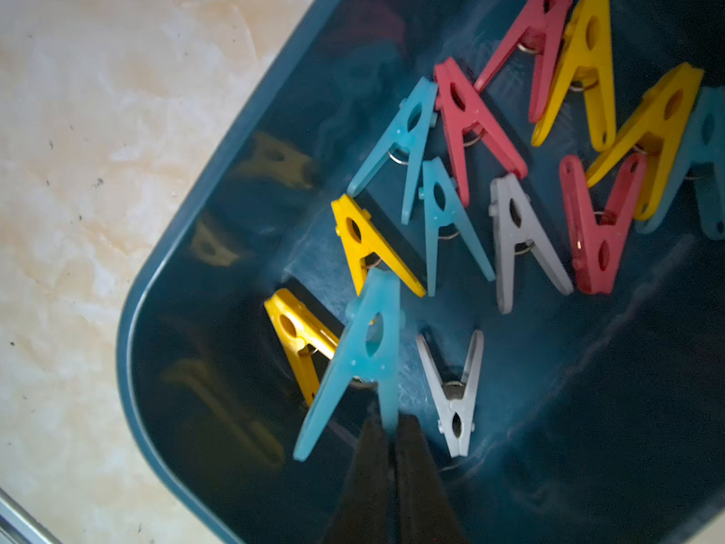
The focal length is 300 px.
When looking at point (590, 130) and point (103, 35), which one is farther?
point (103, 35)

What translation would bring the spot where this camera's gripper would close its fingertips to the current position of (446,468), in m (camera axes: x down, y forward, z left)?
(0.044, 0.060, -0.031)

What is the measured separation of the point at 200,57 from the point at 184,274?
0.113m

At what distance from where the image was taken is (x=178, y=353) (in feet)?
0.409

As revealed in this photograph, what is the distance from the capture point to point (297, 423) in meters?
0.149

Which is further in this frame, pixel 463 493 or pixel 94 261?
pixel 94 261

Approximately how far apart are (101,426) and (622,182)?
0.299 metres

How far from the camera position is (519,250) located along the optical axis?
0.136 m

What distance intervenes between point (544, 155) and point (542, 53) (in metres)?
0.039

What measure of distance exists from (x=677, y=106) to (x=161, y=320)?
213 mm

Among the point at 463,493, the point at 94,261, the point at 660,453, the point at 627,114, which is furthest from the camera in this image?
the point at 94,261

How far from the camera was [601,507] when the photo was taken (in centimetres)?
10.3

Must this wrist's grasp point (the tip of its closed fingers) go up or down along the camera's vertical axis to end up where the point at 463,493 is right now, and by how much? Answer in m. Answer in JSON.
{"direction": "down", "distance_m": 0.050}

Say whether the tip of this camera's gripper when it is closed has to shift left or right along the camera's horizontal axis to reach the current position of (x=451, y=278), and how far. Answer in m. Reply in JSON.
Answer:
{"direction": "right", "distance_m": 0.031}

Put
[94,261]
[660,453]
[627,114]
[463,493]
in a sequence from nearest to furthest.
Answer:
1. [660,453]
2. [627,114]
3. [463,493]
4. [94,261]

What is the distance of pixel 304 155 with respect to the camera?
116 mm

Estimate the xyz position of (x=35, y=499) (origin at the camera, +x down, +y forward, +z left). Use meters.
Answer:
(0.131, 0.204, 0.200)

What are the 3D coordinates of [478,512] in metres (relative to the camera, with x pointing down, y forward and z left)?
(0.102, 0.135, -0.053)

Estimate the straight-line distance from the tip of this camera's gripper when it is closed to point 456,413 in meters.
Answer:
0.066

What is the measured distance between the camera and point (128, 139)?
0.552 feet

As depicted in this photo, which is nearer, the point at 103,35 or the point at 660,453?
the point at 660,453

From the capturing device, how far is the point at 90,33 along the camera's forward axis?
166mm

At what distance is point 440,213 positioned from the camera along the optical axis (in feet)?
0.441

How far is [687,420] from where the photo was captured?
3.80 inches

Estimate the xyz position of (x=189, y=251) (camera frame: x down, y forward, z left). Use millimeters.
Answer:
(-6, 103, 56)

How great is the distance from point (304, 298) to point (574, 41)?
15.7cm

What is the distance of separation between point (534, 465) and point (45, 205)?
0.917 feet
